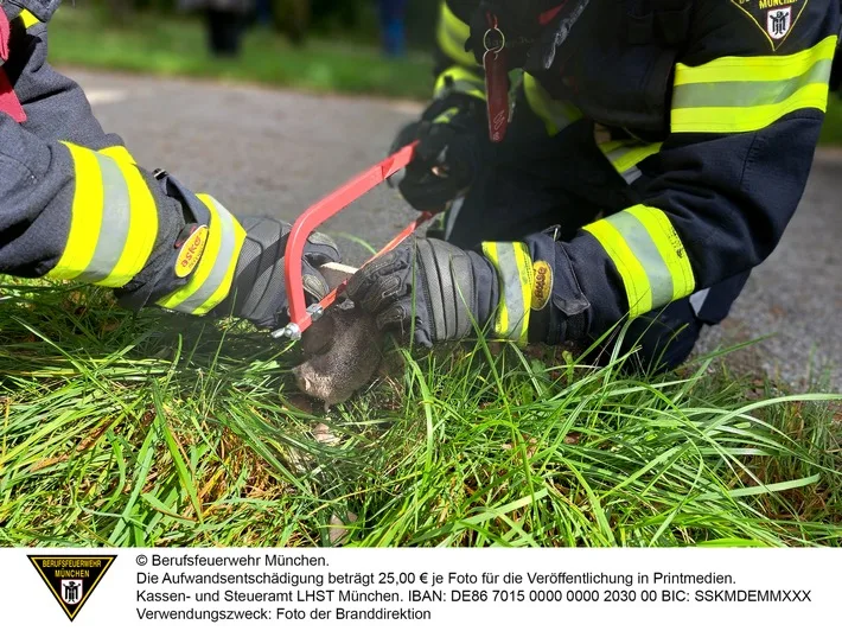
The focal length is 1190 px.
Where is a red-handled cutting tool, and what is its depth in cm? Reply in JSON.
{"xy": [319, 218], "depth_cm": 121.6}
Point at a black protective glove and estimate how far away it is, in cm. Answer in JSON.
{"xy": [427, 291], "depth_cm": 117.0}
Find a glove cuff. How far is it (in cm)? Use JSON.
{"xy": [190, 256], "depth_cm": 115.7}
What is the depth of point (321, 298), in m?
1.20
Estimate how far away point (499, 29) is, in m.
1.33
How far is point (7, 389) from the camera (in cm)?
120.7
